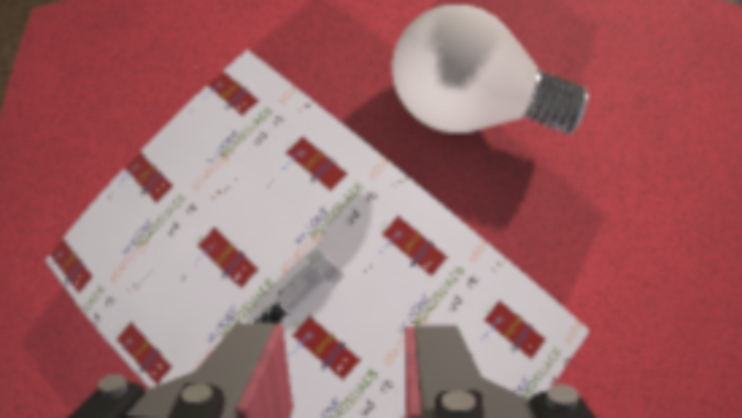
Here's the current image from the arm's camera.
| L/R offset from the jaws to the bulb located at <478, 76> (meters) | right 0.044 |
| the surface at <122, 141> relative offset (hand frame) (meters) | left 0.131, then up 0.036, then forward 0.139 |
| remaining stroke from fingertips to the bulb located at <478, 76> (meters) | 0.110 |
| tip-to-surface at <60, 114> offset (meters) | left 0.179, then up 0.054, then forward 0.145 |
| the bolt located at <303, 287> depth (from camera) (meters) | 0.163 |
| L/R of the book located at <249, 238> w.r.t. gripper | left |
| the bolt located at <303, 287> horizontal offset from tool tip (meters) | left 0.022 |
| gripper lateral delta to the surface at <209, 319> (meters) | left 0.060 |
